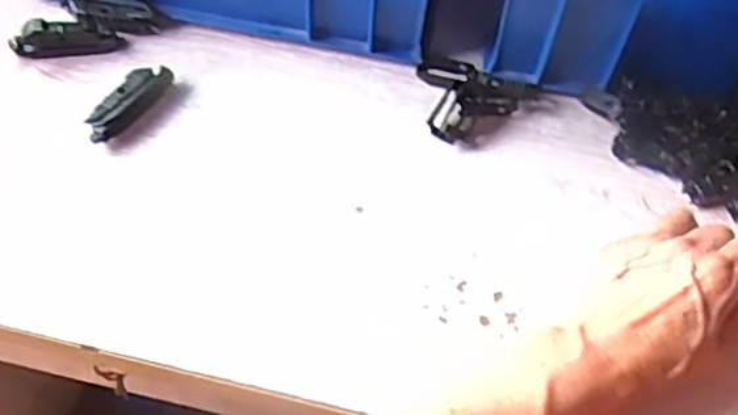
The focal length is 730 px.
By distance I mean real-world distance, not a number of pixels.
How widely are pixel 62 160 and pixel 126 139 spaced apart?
4.6 cm

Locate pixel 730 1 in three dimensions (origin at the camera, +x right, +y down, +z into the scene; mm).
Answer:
(237, -135, 482)

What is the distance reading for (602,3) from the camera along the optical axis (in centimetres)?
50.1

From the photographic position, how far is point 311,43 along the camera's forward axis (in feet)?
1.912

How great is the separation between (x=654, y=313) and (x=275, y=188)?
26.4cm

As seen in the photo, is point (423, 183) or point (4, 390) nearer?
point (423, 183)

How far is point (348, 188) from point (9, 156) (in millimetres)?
232

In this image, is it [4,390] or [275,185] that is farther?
[4,390]

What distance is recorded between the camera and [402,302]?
46.9 centimetres

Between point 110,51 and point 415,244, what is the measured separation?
0.941 feet

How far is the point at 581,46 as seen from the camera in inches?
21.15

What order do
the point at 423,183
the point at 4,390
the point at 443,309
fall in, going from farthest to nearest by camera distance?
the point at 4,390 > the point at 423,183 > the point at 443,309

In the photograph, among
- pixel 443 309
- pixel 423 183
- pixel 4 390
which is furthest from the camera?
pixel 4 390

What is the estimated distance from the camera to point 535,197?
51.7cm

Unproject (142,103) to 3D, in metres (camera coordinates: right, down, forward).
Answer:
(-0.163, -0.075, 0.529)

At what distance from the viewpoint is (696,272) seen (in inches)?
15.74

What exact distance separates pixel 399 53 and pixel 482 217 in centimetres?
16.3

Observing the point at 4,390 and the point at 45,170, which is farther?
the point at 4,390

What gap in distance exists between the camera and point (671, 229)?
446mm

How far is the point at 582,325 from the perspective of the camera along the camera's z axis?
0.410 meters

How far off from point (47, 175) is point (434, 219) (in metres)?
0.265

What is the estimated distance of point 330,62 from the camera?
0.584m

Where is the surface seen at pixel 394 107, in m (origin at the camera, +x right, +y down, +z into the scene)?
(0.019, -0.076, 0.559)
